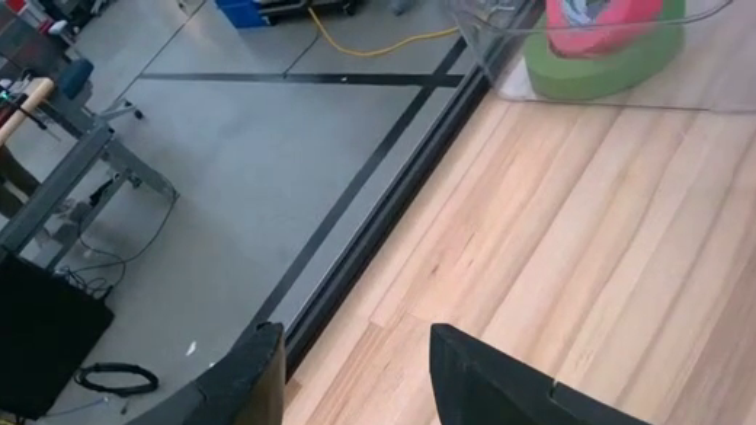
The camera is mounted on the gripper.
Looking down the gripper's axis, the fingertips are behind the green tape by 337 mm.
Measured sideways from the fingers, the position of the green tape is 204 mm to the right.
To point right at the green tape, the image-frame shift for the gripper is up.
